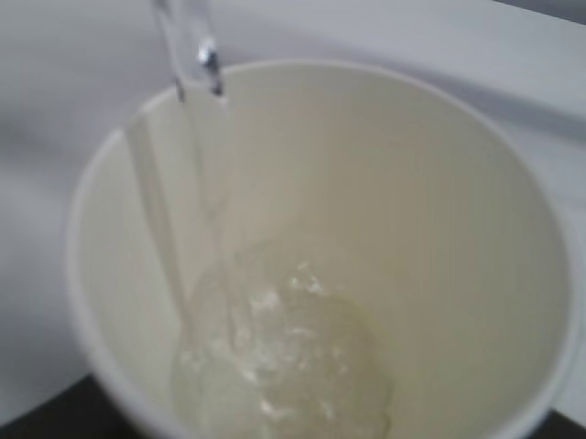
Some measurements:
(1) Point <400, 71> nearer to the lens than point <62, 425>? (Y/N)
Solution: N
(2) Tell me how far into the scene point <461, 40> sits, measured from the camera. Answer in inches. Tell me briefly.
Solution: The distance from the camera to point <461, 40> is 19.2 inches.
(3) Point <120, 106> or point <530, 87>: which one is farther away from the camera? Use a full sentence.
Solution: From the camera's viewpoint, the farther of point <120, 106> and point <530, 87> is point <530, 87>.
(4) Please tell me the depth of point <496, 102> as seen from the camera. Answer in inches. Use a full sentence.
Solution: As far as I can tell, point <496, 102> is 15.6 inches from the camera.
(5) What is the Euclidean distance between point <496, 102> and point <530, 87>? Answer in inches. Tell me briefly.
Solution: The Euclidean distance from point <496, 102> to point <530, 87> measures 2.3 inches.
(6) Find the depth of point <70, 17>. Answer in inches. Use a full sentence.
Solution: From where the picture was taken, point <70, 17> is about 16.3 inches away.
